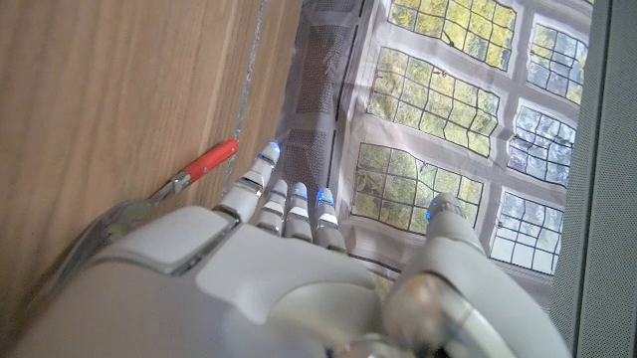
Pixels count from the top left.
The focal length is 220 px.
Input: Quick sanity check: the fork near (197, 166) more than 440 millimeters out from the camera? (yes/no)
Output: no
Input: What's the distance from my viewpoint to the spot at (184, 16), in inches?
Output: Depth: 6.2 inches.
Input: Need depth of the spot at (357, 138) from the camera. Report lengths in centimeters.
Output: Approximately 51.4 centimeters.
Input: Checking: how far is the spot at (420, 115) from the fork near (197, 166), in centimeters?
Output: It's about 50.2 centimeters.
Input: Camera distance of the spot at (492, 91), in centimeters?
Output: About 57.5 centimeters from the camera.
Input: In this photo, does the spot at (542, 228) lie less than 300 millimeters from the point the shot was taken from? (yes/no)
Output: no
